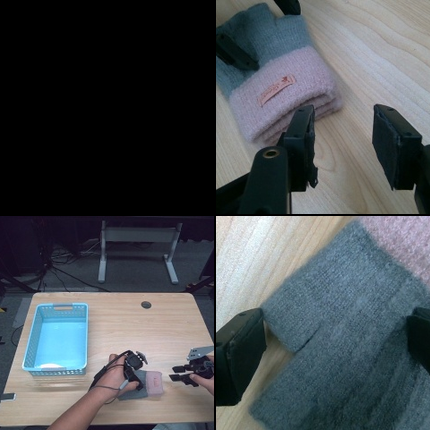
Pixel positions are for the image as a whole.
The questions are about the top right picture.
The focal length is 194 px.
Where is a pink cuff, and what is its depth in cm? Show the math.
Position in the image: (287, 95)
Edge pixels: (237, 121), (330, 71)
Span in the image = sqrt((330 - 237)^2 + (121 - 71)^2) = 106 px
Real span ≈ 8.1 cm
Depth = focal length * real span / span in the image = 194 * 8.1 / 106 = 14.8 cm
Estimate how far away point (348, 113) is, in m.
0.16
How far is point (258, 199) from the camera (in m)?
0.05
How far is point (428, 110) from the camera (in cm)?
15.0
